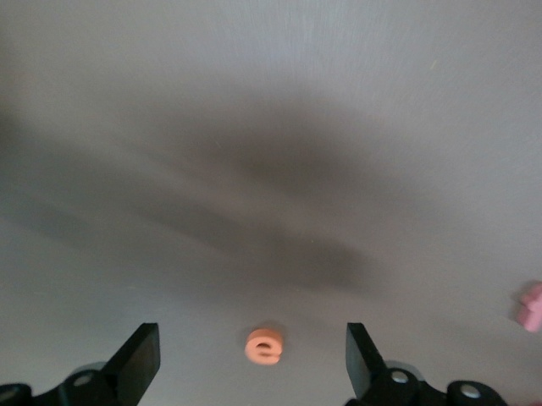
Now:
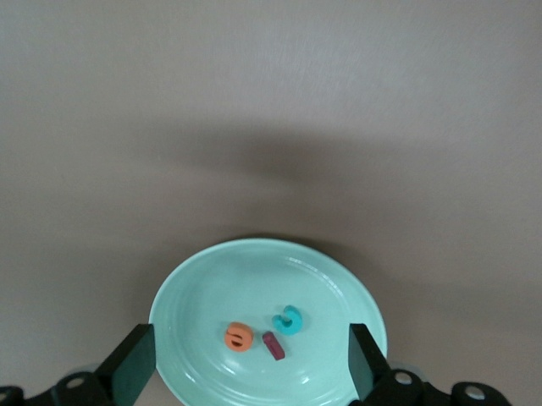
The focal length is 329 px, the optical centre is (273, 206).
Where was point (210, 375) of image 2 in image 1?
out of view
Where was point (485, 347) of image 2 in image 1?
[131, 155]
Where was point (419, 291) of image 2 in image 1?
[20, 17]
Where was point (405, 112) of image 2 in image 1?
out of view
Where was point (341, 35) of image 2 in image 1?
out of view
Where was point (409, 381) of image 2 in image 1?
on the gripper
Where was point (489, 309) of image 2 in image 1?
[134, 87]
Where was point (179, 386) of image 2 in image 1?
out of view
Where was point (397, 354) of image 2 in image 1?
[1, 137]
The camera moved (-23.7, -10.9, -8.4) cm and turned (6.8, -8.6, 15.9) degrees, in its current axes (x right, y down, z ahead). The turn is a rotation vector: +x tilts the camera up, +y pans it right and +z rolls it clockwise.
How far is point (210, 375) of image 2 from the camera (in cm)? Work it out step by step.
In image 1: out of view, so can't triangulate
Depth ≈ 30.3 cm
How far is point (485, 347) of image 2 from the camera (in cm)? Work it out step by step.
In image 1: (131, 155)
Lens distortion: small
With the camera's turn undone = (131, 155) rotated by (-6.8, 8.6, -15.9) degrees = (184, 227)
Parallax in x = 184 - 485 = -301 px
Pixels from centre = 184 - 273 = -89 px
Depth = (focal length * move right - pixels from centre * move ahead) / parallax = (329 * (-23.7) - (-89) * (-8.4)) / (-301) = (-7797.3 - 747.6) / (-301) = -8544.9 / (-301) = 28.4 cm
